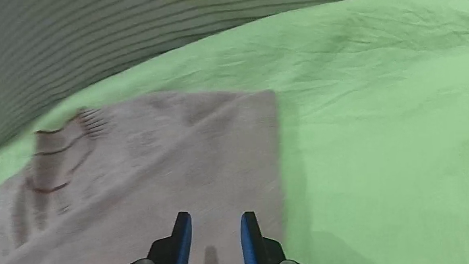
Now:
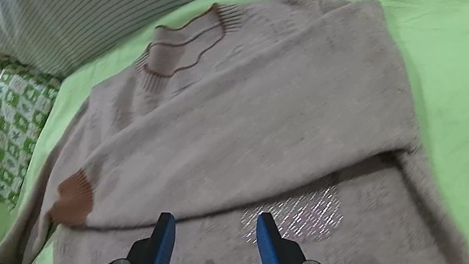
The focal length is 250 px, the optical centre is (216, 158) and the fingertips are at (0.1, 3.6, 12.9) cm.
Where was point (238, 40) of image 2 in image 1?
[102, 158]
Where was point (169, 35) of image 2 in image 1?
[48, 141]
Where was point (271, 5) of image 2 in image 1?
[134, 108]
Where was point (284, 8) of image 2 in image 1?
[149, 113]
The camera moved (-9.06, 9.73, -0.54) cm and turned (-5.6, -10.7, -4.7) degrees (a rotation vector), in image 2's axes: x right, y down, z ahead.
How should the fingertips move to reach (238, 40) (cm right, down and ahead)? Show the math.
Same point in image 1: (102, 158)
Lens distortion: too large to triangulate
Depth ≈ 23.7 cm
Right of the camera ≈ 2.3 cm
Down from the camera ≈ -12.2 cm
From the fingertips = (right, down, depth) - fingertips = (2.3, -12.2, 23.7) - (0.1, 3.6, 12.9) = (2.2, -15.8, 10.8) cm
Between the fingers? no
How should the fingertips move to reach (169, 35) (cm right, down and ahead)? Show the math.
Same point in image 1: (48, 141)
Lens distortion: too large to triangulate
Depth ≈ 28.9 cm
Right of the camera ≈ -6.1 cm
Down from the camera ≈ -15.8 cm
From the fingertips = (right, down, depth) - fingertips = (-6.1, -15.8, 28.9) - (0.1, 3.6, 12.9) = (-6.2, -19.4, 16.0) cm
Between the fingers? no
